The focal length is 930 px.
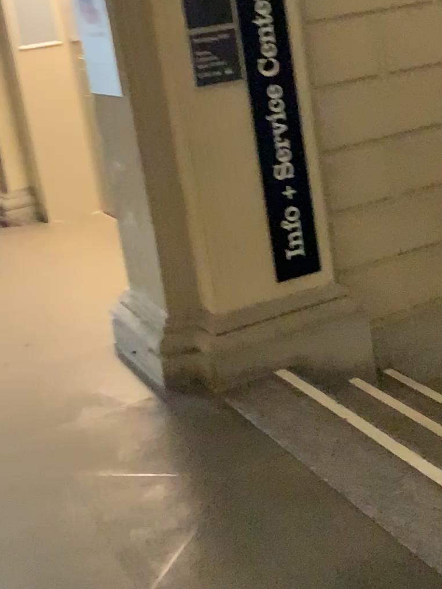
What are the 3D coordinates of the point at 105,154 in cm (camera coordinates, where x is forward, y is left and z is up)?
(392, 49, 59)

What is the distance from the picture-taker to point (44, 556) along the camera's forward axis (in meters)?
2.80

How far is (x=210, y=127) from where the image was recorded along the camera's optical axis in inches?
141

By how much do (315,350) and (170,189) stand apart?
2.91 ft

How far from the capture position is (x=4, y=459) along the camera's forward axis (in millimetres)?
3433

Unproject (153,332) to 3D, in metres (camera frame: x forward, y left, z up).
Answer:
(3.96, 0.28, -0.16)

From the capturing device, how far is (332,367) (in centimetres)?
385

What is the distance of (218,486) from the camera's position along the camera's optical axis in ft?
9.84

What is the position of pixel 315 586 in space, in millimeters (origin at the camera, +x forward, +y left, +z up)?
(2434, -241, -734)

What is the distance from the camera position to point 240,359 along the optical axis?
147 inches

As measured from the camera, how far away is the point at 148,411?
3613 millimetres

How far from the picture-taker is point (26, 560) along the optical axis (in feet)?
9.18

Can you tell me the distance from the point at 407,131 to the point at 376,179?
268mm

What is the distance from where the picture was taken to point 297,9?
12.3 feet

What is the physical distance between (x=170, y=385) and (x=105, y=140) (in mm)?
1041
